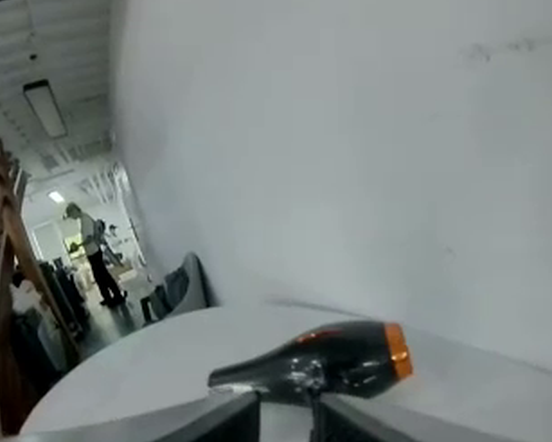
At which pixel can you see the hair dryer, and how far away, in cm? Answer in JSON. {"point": [329, 360], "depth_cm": 22.7}
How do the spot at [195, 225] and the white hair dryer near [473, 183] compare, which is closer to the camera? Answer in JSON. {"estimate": null}
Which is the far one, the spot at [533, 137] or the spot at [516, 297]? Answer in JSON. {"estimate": "spot at [516, 297]"}
